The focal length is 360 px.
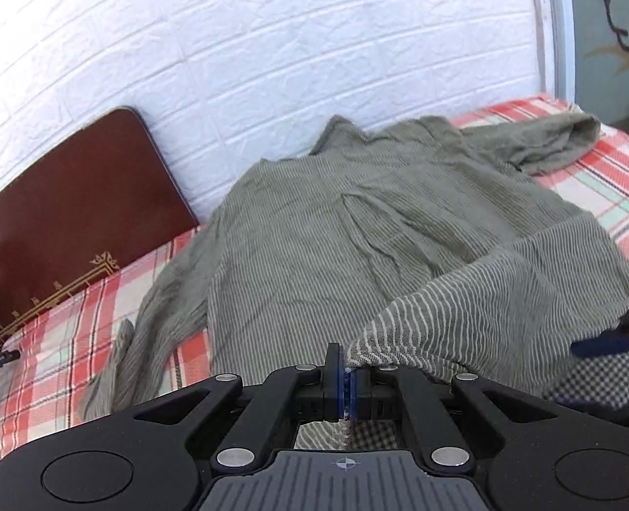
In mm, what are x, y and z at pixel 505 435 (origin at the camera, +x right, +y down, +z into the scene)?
(38, 37, 60)

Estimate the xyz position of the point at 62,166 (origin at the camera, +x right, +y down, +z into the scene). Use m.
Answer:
(-0.397, -0.138, 0.454)

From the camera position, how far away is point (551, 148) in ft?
1.345

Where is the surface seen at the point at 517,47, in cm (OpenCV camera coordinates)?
(39.8, -42.7, 56.1)

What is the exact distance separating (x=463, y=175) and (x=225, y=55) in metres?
0.376

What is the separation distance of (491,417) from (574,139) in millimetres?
533

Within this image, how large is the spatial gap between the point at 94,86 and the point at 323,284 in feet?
1.448

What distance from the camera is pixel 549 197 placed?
35.2cm

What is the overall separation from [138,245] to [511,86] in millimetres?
775

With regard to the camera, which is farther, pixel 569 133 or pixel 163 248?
pixel 163 248

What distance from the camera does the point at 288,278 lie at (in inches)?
15.72

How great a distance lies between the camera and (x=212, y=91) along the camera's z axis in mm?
494

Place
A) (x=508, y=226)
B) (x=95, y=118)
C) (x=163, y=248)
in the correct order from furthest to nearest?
(x=163, y=248), (x=95, y=118), (x=508, y=226)

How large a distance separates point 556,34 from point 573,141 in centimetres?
38.5

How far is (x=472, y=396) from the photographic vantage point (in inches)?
3.04

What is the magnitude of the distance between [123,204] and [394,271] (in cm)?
43.6

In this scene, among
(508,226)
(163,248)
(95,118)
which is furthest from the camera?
(163,248)

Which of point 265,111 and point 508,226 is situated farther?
point 265,111

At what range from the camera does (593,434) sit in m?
0.052

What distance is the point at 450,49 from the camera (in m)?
0.541

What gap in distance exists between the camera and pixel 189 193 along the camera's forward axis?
57.4 centimetres

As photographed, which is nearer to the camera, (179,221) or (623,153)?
(623,153)

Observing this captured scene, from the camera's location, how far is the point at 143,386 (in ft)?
1.171
